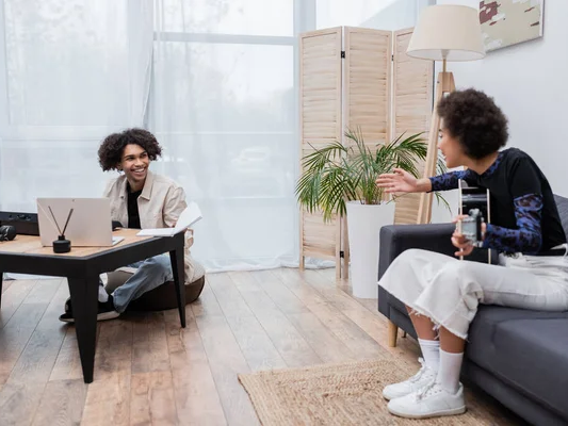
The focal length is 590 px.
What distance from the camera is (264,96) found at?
4296 millimetres

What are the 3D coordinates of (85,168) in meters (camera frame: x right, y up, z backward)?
(-1.36, 0.30, -4.05)

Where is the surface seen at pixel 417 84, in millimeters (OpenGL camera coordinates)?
(885, 853, -3883)

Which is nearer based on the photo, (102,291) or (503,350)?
(503,350)

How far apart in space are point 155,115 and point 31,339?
5.99ft

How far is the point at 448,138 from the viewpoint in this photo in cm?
205

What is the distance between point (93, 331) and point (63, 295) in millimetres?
1534

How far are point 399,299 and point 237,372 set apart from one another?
73 cm

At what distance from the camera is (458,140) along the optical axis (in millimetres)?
2024

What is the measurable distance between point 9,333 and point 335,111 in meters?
2.37

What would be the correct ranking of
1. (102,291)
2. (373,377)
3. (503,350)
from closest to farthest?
(503,350) < (373,377) < (102,291)

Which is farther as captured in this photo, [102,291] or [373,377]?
[102,291]

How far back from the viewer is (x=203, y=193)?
4.26 meters

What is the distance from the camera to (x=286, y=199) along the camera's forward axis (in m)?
4.45

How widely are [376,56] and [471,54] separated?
90 cm

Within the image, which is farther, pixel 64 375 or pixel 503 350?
pixel 64 375

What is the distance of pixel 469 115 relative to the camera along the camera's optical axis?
1982 millimetres

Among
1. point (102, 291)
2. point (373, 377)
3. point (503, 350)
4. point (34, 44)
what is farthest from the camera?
point (34, 44)

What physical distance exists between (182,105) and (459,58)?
191 centimetres

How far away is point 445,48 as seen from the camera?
2.98 m

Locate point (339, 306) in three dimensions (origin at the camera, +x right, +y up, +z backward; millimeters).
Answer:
(319, -537, -3374)

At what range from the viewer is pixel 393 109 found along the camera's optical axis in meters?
4.06

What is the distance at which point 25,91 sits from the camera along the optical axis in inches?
153
